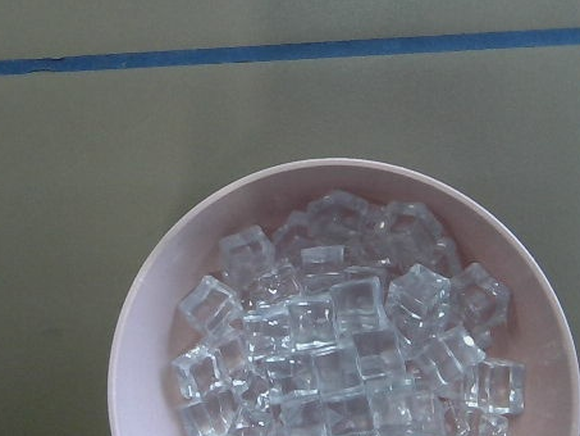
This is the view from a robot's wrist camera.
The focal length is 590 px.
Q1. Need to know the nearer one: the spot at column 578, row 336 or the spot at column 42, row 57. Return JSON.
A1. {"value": "spot at column 578, row 336"}

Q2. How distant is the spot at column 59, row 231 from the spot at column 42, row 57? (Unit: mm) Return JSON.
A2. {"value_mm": 115}

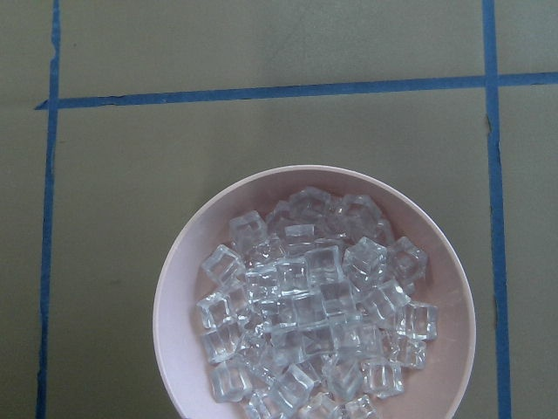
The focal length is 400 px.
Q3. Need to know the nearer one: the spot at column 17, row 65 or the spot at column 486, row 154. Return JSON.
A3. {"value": "spot at column 486, row 154"}

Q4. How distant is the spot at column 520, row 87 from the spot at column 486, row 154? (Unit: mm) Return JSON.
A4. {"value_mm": 64}

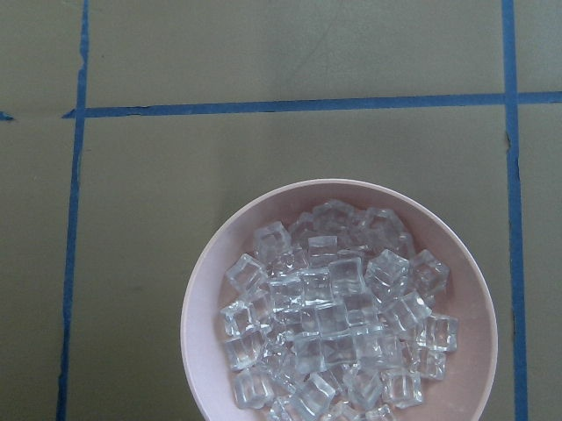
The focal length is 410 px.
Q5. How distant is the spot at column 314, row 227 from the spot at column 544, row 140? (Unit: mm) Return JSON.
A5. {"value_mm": 214}

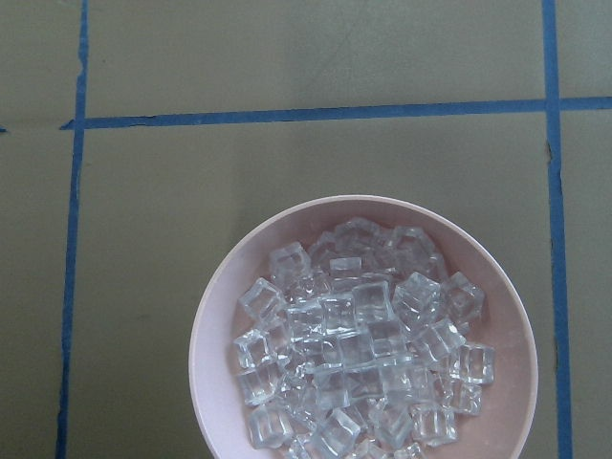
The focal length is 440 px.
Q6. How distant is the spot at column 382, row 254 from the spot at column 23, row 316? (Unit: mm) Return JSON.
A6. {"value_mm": 325}

